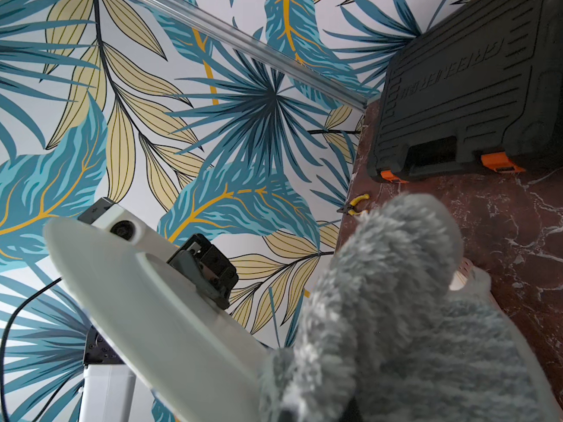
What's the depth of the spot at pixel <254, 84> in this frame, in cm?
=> 81.9
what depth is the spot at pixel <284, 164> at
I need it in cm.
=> 85.0
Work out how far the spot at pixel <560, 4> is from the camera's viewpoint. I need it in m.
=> 0.312
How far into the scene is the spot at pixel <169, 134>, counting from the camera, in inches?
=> 29.7
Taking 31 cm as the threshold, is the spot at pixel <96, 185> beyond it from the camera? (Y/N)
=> Y
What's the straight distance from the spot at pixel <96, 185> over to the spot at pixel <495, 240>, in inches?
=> 31.3
